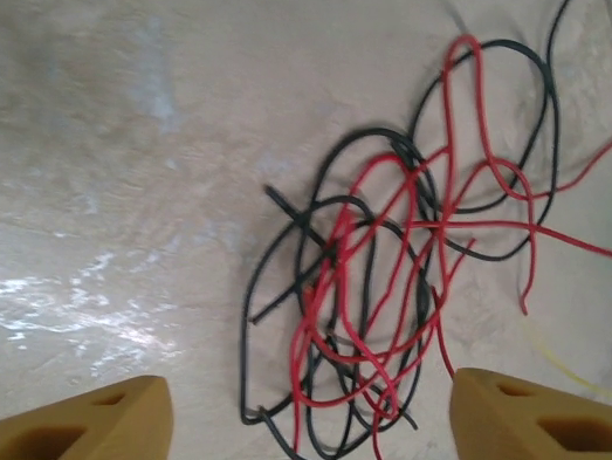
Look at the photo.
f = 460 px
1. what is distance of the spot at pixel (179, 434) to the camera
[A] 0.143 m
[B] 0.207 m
[B]
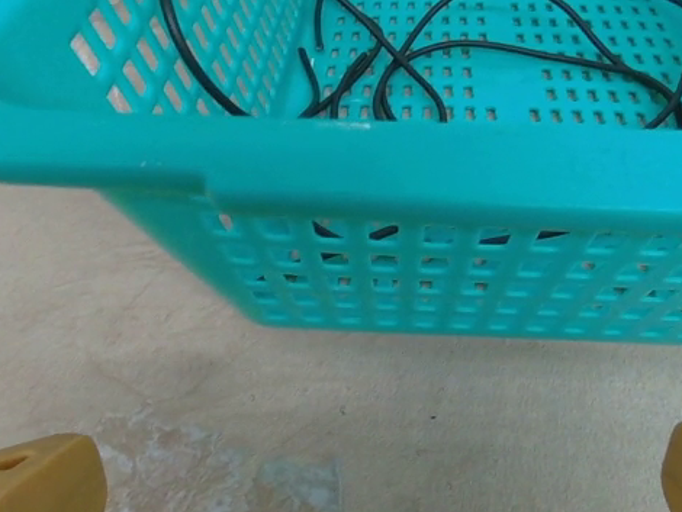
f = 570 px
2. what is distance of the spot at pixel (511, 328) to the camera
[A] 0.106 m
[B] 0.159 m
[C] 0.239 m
[B]
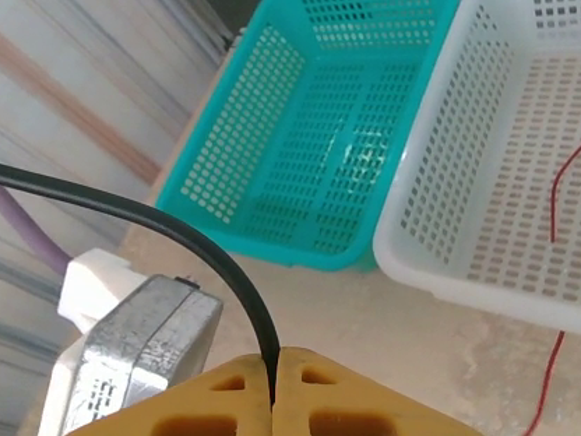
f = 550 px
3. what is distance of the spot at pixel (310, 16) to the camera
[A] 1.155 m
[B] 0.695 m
[B]
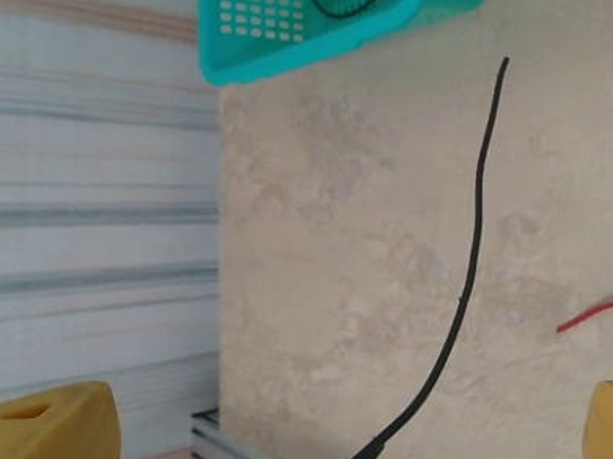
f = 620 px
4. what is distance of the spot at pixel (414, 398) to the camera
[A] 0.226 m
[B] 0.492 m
[B]
